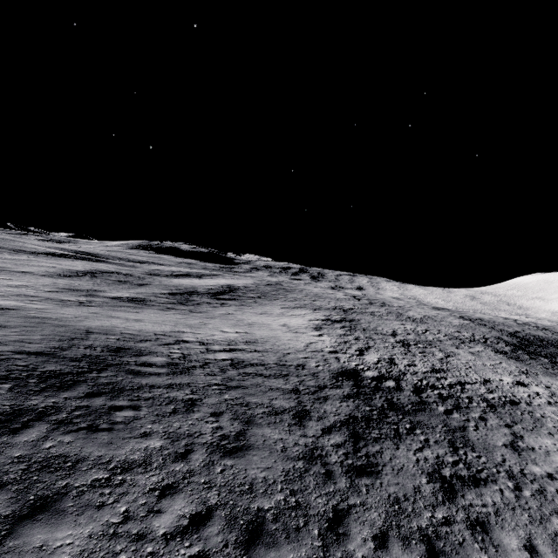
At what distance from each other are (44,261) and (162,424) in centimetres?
4411

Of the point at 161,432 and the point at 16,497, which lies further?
the point at 161,432

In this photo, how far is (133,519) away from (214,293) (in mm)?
36669

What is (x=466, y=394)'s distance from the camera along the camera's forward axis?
16.9 metres

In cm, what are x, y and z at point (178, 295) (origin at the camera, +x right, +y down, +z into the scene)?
(-1295, 207, 3588)

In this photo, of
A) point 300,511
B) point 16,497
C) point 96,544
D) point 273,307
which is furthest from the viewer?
point 273,307

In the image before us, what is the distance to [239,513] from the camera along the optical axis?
6.16 metres

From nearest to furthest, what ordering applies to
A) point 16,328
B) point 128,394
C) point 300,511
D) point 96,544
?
point 96,544, point 300,511, point 128,394, point 16,328

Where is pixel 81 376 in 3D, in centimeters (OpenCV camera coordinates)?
(-727, 358, 1027)

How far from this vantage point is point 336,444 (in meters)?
9.79

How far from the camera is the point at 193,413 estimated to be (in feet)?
31.6

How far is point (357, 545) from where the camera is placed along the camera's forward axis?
6168mm

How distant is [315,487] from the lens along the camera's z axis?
7527mm

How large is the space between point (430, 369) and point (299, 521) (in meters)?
18.0

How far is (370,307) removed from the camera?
50.0 meters

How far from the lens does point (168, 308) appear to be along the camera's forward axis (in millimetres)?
26766

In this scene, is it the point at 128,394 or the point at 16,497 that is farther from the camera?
the point at 128,394

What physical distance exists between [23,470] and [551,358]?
153ft

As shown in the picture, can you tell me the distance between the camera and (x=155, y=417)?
8930mm

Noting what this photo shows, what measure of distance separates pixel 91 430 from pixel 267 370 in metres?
8.87

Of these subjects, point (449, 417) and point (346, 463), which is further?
point (449, 417)

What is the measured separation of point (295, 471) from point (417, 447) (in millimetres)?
5664

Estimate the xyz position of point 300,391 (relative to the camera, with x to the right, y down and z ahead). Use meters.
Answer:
(1.03, 5.41, 13.48)
